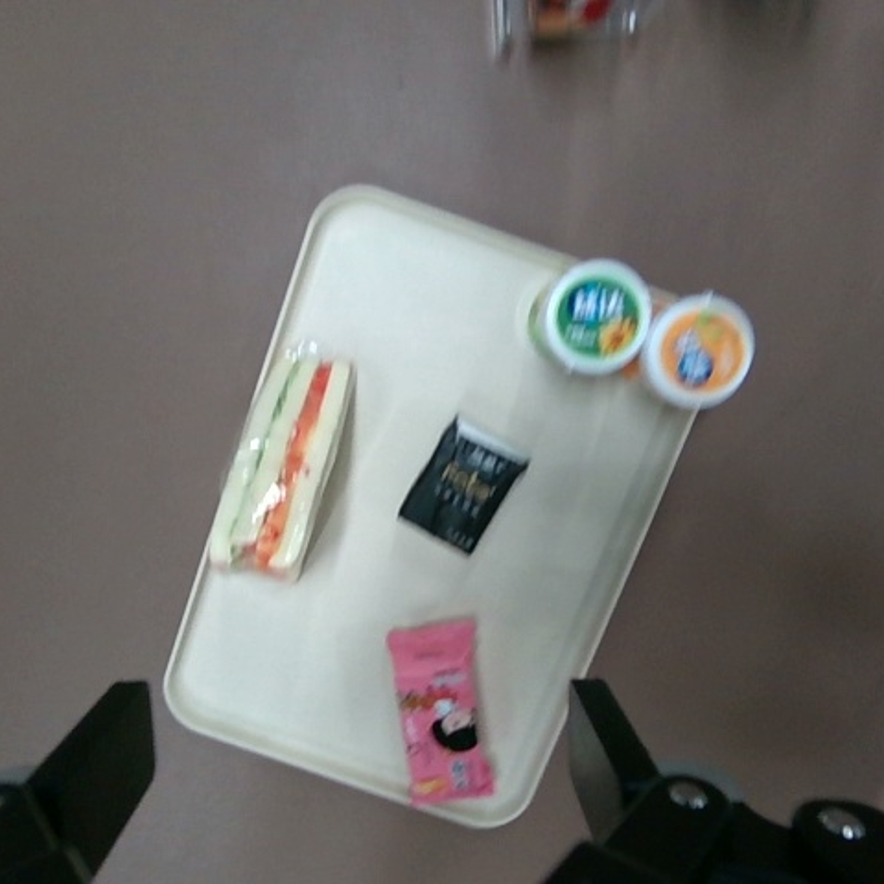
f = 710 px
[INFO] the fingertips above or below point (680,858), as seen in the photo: above
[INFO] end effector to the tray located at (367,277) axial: 31 cm
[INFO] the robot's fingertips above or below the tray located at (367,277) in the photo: below
